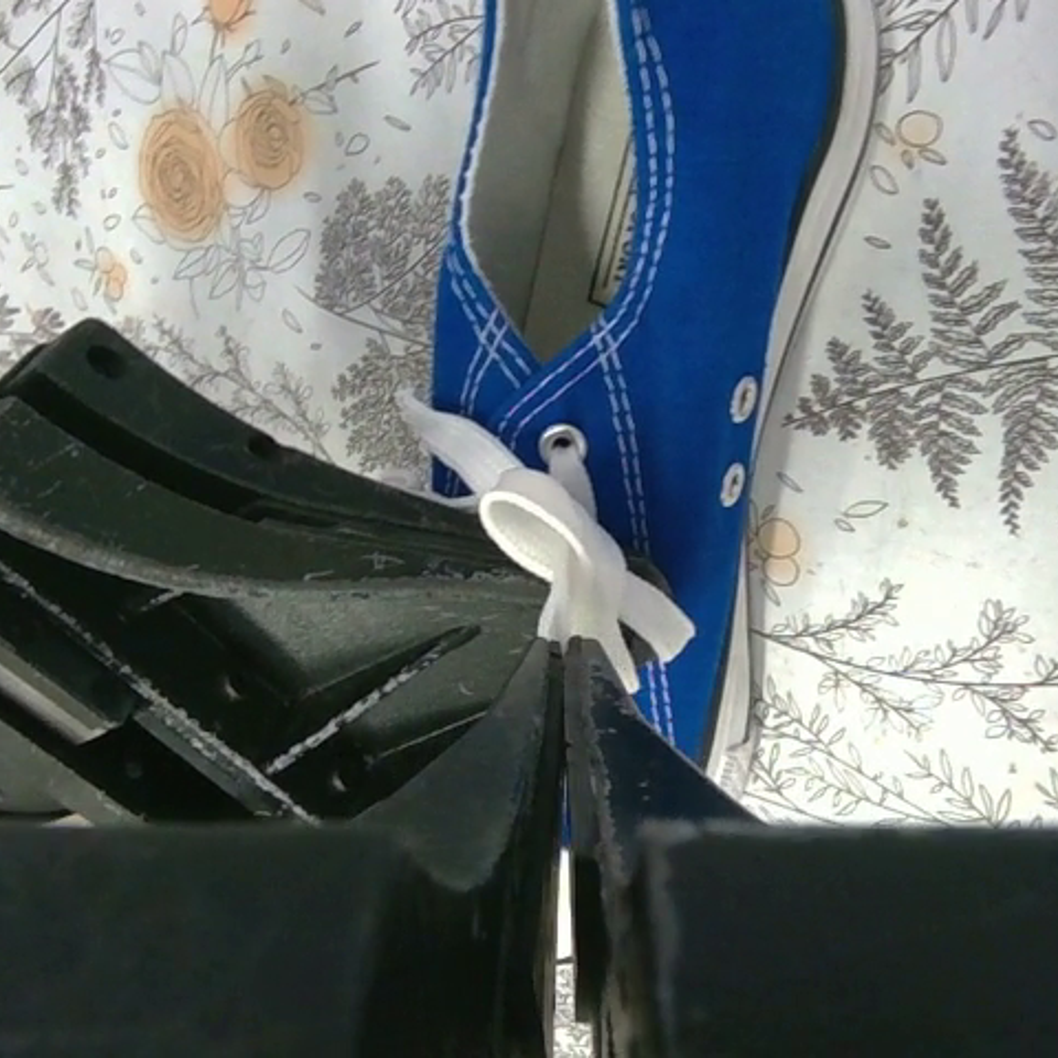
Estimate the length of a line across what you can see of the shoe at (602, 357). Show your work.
Actual span ~ 6.5 cm
Edges: (435, 328), (769, 387)
Apparent span = sqrt((769 - 435)**2 + (387 - 328)**2) = 339 px
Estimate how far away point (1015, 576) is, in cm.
19.9
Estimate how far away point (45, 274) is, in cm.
34.2
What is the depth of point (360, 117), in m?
0.252
